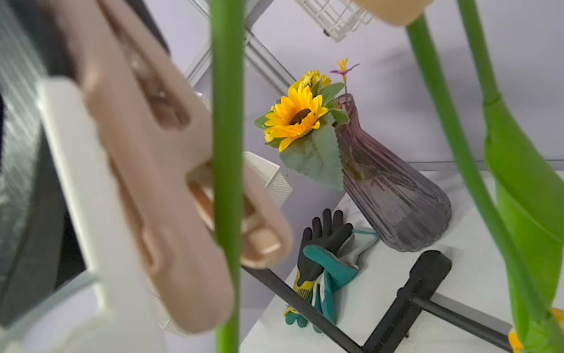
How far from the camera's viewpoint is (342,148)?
0.501 meters

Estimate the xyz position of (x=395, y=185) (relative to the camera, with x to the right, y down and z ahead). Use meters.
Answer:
(0.146, 0.015, 0.522)

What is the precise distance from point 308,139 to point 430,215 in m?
0.212

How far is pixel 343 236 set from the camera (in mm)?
669

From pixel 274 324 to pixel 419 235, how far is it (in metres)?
0.311

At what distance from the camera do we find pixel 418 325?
0.465m

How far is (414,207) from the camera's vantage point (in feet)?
1.726

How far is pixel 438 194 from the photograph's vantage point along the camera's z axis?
0.544m

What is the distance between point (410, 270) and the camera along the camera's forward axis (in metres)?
0.500

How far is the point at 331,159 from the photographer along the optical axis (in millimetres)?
399

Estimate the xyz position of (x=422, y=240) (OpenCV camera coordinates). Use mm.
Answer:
(187, 84, 535)

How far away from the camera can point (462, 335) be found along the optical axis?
0.420 m

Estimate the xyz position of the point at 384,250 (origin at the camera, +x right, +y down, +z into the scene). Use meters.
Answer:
(0.156, 0.112, 0.606)

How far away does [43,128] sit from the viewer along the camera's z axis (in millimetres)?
56

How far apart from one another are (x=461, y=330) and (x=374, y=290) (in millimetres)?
150
